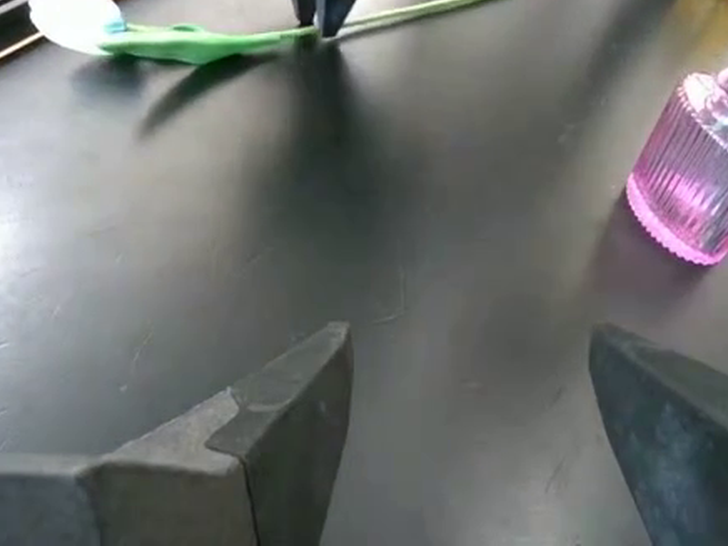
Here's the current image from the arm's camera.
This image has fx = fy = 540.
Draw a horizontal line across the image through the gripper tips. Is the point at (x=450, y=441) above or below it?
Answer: below
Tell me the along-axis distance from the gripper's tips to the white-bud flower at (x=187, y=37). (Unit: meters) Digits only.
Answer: 0.254
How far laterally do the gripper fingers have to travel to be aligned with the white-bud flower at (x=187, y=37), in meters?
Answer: left 0.155
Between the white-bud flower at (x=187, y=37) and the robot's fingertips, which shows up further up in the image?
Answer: the white-bud flower at (x=187, y=37)
